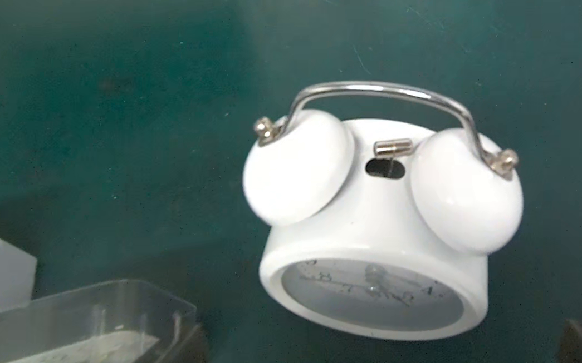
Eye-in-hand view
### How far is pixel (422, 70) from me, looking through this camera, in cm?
24.1 cm

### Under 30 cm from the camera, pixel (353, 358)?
yes

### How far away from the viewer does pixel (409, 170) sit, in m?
0.104 m

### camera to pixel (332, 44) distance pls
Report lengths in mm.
262 mm

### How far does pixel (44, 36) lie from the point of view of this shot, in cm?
29.8 cm

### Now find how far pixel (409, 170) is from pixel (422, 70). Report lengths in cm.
16.3 cm

